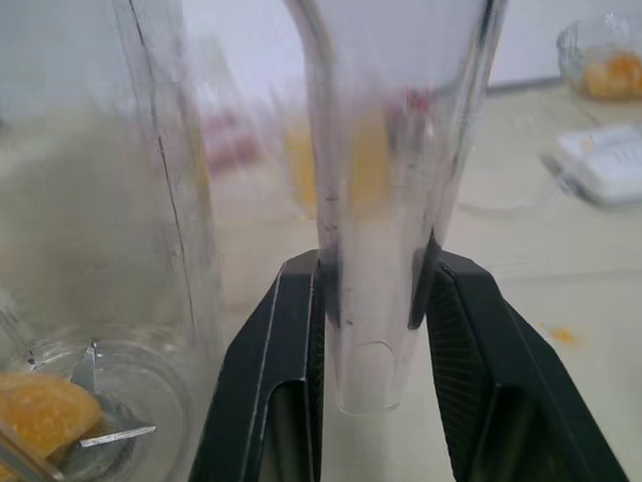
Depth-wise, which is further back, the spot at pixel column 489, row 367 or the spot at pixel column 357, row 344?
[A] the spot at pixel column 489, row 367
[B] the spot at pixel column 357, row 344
B

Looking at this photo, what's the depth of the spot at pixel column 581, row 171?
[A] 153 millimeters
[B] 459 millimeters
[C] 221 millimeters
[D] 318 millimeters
D

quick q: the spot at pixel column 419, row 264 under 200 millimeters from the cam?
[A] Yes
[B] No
A

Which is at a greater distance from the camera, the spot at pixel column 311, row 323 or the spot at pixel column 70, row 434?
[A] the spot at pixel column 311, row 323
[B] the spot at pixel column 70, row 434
B

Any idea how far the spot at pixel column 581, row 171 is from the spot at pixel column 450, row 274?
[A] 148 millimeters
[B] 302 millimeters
B

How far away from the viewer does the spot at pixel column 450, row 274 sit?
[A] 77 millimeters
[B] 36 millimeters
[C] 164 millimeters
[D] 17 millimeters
A

